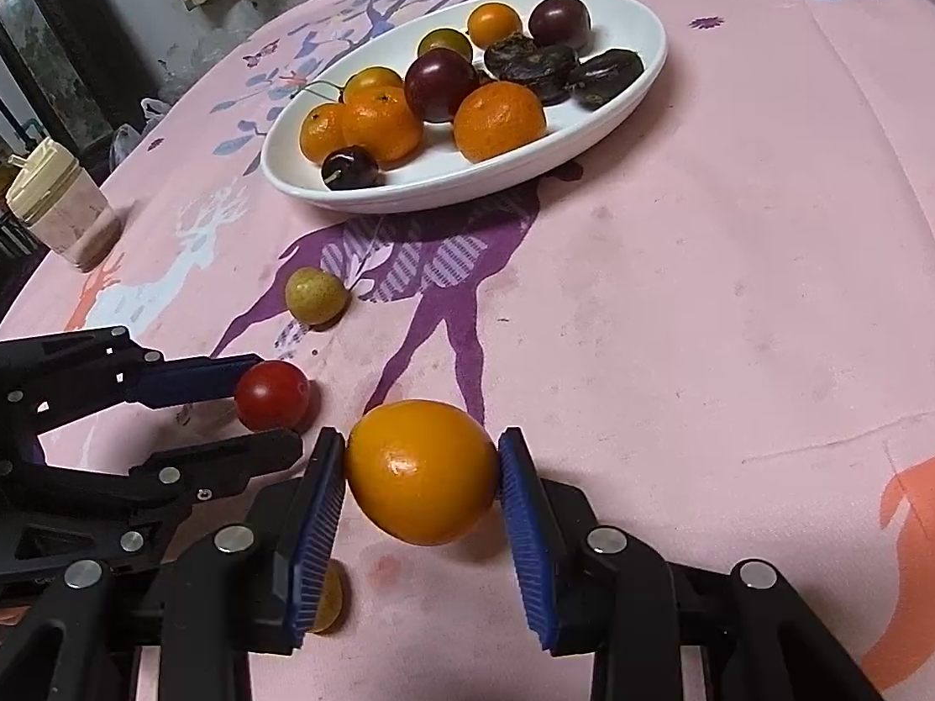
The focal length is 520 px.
Question: Does moving the orange tomato located at [491, 22] a short way to the right in the image take it farther from the red tomato located at [272, 393]?
Answer: Yes

Question: Which way, left or right, should the view swing so the shot moves off the yellow-green fruit located at [314, 295] and onto the orange tomato located at [491, 22]?
Answer: Right

